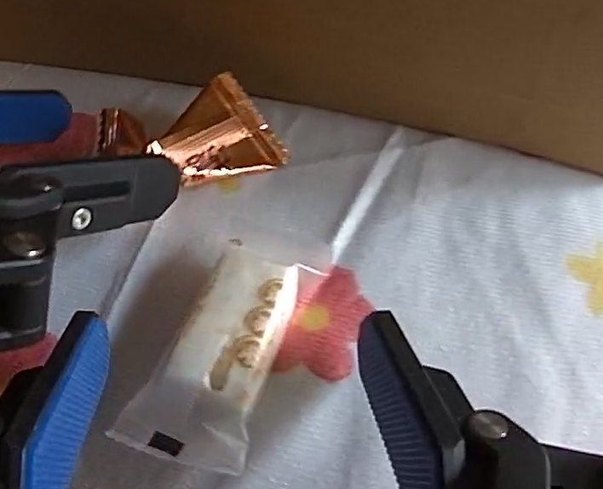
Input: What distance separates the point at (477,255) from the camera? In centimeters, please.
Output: 14.7
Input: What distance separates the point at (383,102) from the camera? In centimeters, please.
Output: 16.9
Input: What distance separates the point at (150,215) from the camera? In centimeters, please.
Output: 13.0
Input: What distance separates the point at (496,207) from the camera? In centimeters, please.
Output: 15.6
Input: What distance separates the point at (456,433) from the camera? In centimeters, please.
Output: 7.9
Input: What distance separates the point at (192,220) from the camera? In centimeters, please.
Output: 15.7
